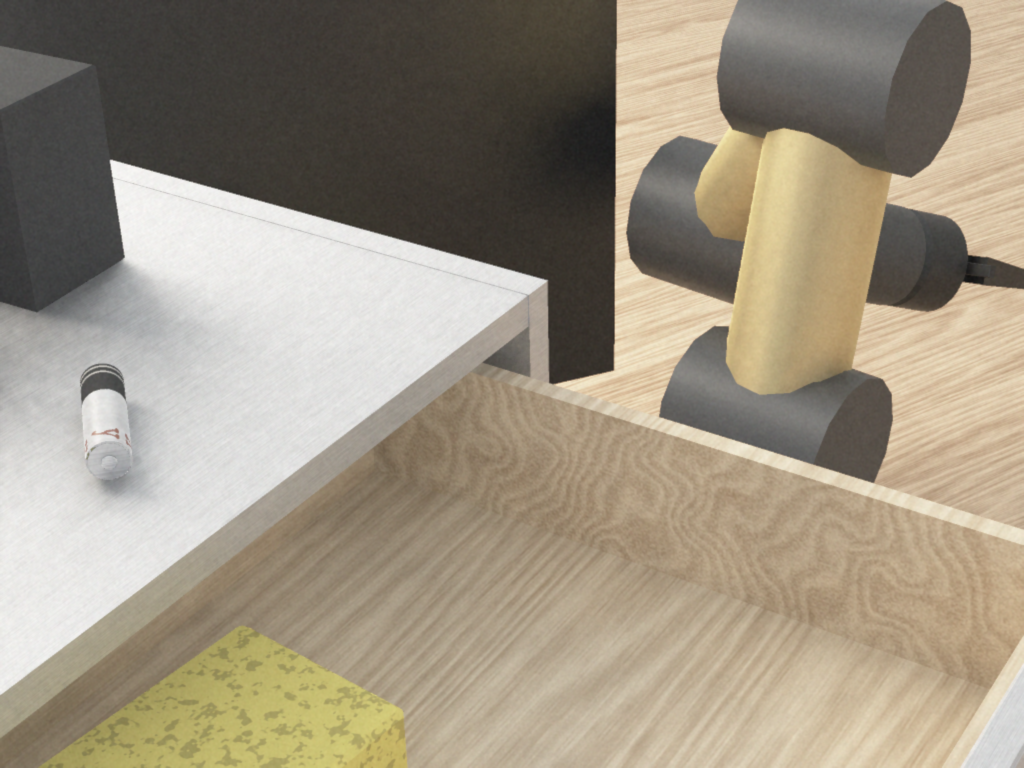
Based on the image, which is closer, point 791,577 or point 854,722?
point 854,722

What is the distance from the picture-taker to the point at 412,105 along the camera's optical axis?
118.4cm

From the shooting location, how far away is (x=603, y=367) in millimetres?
1350

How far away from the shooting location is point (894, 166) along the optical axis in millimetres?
984

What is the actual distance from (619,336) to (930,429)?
0.973 ft

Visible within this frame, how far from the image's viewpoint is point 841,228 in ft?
3.32

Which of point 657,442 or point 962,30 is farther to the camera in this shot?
point 962,30

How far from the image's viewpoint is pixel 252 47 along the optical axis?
112.3 centimetres

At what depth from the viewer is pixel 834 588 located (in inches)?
23.92

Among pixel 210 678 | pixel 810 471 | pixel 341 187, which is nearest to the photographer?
pixel 210 678

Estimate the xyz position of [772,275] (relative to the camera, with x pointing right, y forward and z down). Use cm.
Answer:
(15.2, 103.1, -6.3)

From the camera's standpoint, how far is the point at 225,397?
590 millimetres

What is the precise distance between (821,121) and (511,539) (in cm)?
41.5

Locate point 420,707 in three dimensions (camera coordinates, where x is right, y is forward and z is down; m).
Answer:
(-0.031, 0.589, 0.108)

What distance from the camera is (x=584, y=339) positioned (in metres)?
1.33

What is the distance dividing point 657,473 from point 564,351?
702 mm

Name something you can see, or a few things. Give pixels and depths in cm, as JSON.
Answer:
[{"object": "battery", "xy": [105, 422], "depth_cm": 55.1}]

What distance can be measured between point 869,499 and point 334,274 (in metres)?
0.22
